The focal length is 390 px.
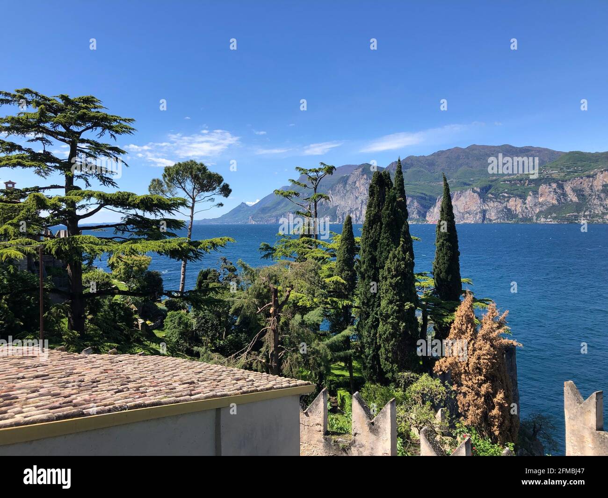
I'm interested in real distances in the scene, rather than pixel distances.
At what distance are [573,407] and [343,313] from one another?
13.2 meters

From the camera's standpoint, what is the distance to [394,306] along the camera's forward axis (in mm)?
19781

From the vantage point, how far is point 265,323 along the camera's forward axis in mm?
19156

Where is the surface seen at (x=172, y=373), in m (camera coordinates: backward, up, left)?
(-8.18, -2.61, 2.74)

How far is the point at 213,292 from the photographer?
17.0 meters

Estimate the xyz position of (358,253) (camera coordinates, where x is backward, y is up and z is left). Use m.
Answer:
(-26.52, -0.32, -3.69)

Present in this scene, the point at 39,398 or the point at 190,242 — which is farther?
the point at 190,242

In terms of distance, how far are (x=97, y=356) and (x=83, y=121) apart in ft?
36.6

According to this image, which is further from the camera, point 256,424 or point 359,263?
point 359,263

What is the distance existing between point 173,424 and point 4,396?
2.34 metres

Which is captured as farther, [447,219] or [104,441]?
[447,219]

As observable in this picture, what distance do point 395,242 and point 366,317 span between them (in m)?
4.31

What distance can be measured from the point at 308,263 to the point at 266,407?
16.1 metres

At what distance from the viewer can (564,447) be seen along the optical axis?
2150cm

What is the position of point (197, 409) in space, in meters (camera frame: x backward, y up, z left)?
(-6.00, -2.47, 1.64)

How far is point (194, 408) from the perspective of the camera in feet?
19.6

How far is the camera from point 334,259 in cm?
3022

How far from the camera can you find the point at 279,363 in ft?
57.1

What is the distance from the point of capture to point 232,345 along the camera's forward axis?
2191cm

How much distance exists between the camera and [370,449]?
458 inches

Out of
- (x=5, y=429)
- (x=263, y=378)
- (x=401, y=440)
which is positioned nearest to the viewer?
(x=5, y=429)

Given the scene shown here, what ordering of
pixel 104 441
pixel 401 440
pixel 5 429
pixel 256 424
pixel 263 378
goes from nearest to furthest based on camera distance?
pixel 5 429 < pixel 104 441 < pixel 256 424 < pixel 263 378 < pixel 401 440

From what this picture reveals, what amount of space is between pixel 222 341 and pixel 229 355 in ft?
2.77
